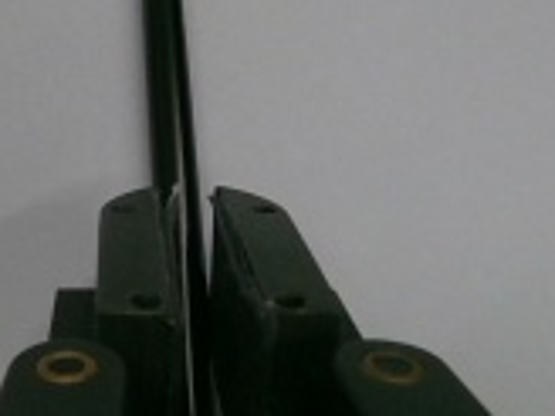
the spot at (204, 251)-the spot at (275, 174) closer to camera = spot at (204, 251)
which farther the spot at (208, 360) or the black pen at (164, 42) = black pen at (164, 42)
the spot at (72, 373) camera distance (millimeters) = 63
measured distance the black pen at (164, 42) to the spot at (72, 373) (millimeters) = 77
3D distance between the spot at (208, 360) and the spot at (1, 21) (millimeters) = 72
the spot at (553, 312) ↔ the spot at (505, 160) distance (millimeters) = 27
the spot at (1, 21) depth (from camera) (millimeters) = 123
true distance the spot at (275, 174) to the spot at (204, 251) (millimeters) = 29
